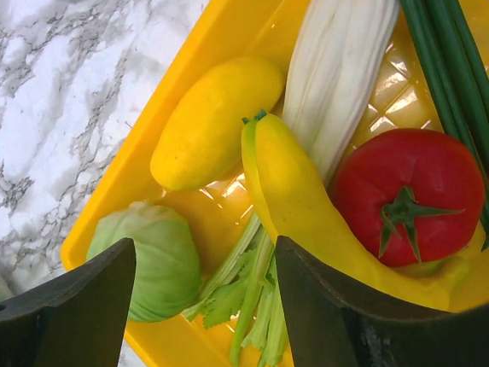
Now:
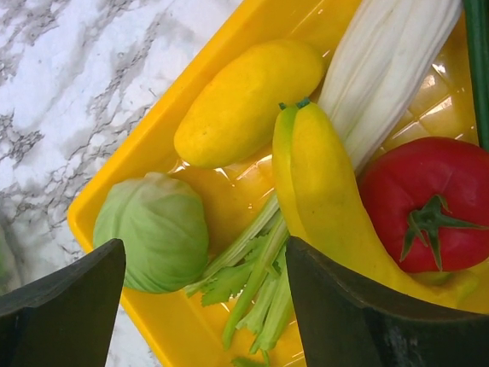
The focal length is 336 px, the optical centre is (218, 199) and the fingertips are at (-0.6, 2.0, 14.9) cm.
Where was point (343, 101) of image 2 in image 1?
[304, 108]
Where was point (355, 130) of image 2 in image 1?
[320, 133]
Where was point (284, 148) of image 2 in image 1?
[252, 161]
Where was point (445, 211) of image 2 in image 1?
[414, 201]
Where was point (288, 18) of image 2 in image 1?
[241, 37]
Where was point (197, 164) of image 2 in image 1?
[175, 188]
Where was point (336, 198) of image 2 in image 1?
[304, 203]
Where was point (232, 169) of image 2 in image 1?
[214, 187]
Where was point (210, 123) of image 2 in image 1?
[180, 147]
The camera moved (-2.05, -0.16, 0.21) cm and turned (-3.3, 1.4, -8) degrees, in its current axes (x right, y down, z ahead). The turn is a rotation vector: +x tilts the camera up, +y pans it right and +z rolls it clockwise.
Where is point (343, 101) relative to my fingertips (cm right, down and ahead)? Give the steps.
In image 1: (304, 108)
Lens distortion: small
Without the rotation = (304, 108) rotated by (3.3, -1.4, 8) degrees = (310, 100)
Disparity in x = 310 - 343 = -33 px
Pixels from centre = 310 - 218 = 92 px
Depth = (focal length * move right - pixels from centre * move ahead) / disparity = (336 * (-2.05) - 92 * 0.21) / (-33) = (-688.8 - 19.32) / (-33) = -708.12 / (-33) = 21.5 cm
Right of the camera = (x - centre x) * depth / focal length = (343 - 218) * 21.5 / 336 = 8.0 cm
Down from the camera = (y - centre y) * depth / focal length = (101 - 199) * 21.5 / 336 = -6.3 cm
From the fingertips = (right, down, depth) - fingertips = (8.0, -6.3, 21.5) - (-0.6, 2.0, 14.9) = (8.6, -8.3, 6.6) cm
Would the fingertips close on that exact spot? no
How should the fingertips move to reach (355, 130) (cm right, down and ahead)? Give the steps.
In image 1: (320, 133)
Lens distortion: small
Without the rotation = (320, 133) rotated by (3.3, -1.4, 8) degrees = (322, 128)
Disparity in x = 322 - 355 = -33 px
Pixels from centre = 322 - 218 = 104 px
Depth = (focal length * move right - pixels from centre * move ahead) / disparity = (336 * (-2.05) - 104 * 0.21) / (-33) = (-688.8 - 21.84) / (-33) = -710.64 / (-33) = 21.5 cm
Right of the camera = (x - centre x) * depth / focal length = (355 - 218) * 21.5 / 336 = 8.8 cm
Down from the camera = (y - centre y) * depth / focal length = (130 - 199) * 21.5 / 336 = -4.4 cm
From the fingertips = (right, down, depth) - fingertips = (8.8, -4.4, 21.5) - (-0.6, 2.0, 14.9) = (9.4, -6.4, 6.6) cm
Would the fingertips close on that exact spot? no
